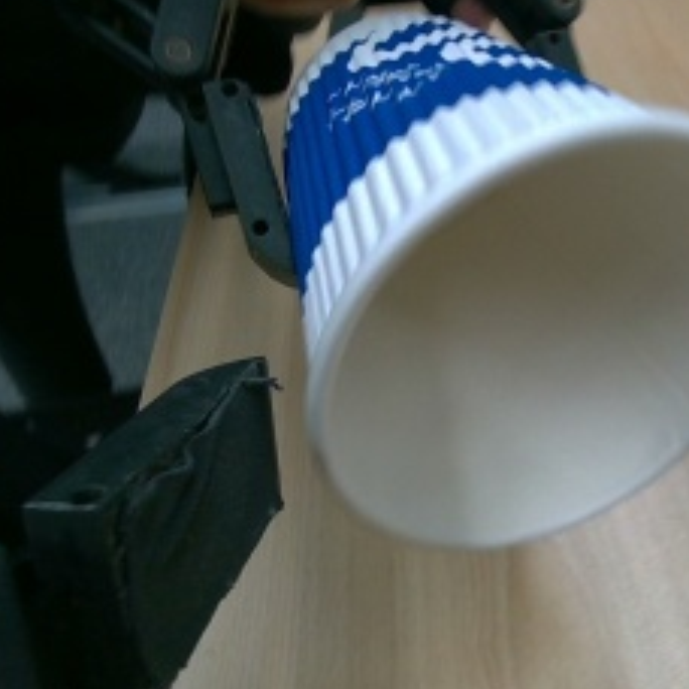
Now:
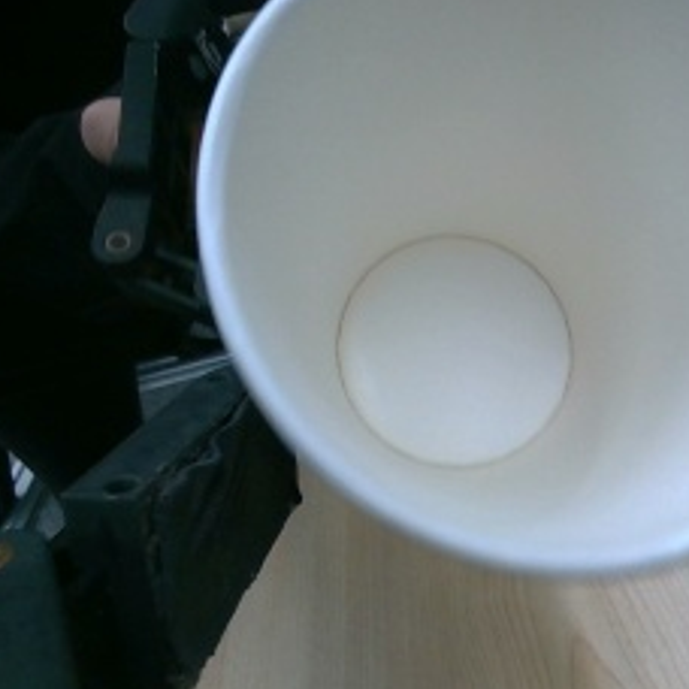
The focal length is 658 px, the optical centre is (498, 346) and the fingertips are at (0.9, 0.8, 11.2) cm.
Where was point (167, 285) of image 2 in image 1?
[117, 31]
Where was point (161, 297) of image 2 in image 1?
[110, 44]
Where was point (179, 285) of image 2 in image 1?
[131, 35]
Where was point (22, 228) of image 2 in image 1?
out of view
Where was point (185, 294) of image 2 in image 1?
[139, 48]
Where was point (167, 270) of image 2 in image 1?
[118, 12]
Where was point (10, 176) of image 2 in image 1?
out of view
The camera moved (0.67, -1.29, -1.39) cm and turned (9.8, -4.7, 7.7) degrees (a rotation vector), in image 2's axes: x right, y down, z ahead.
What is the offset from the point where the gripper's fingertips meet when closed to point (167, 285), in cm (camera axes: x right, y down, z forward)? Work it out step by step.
Same point in image 1: (117, 31)
Lens distortion: small
Corrected for the turn = (117, 31) rotated by (-9.8, 4.7, -7.7) degrees = (177, 214)
Parallax in y = 214 - 285 = -71 px
Pixels from centre = 214 - 346 = -132 px
Depth = (focal length * move down - pixels from centre * move ahead) / parallax = (658 * (-1.29) - (-132) * (-1.39)) / (-71) = (-848.82 - 183.48) / (-71) = -1032.3 / (-71) = 14.5 cm
Right of the camera = (x - centre x) * depth / focal length = (167 - 498) * 14.5 / 658 = -7.3 cm
Down from the camera = (y - centre y) * depth / focal length = (285 - 346) * 14.5 / 658 = -1.3 cm
Offset = (right, down, depth) - fingertips = (-7.3, -1.3, 14.5) - (0.9, 0.8, 11.2) = (-8.2, -2.1, 3.3) cm
Between the fingers? no
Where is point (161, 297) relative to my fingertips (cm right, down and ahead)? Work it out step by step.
Same point in image 1: (110, 44)
Lens distortion: small
Corrected for the turn = (110, 44) rotated by (-9.8, 4.7, -7.7) degrees = (172, 226)
Parallax in y = 226 - 297 = -71 px
Pixels from centre = 226 - 346 = -120 px
Depth = (focal length * move down - pixels from centre * move ahead) / parallax = (658 * (-1.29) - (-120) * (-1.39)) / (-71) = (-848.82 - 166.8) / (-71) = -1015.62 / (-71) = 14.3 cm
Right of the camera = (x - centre x) * depth / focal length = (161 - 498) * 14.3 / 658 = -7.3 cm
Down from the camera = (y - centre y) * depth / focal length = (297 - 346) * 14.3 / 658 = -1.1 cm
Offset = (right, down, depth) - fingertips = (-7.3, -1.1, 14.3) - (0.9, 0.8, 11.2) = (-8.2, -1.9, 3.1) cm
Between the fingers? no
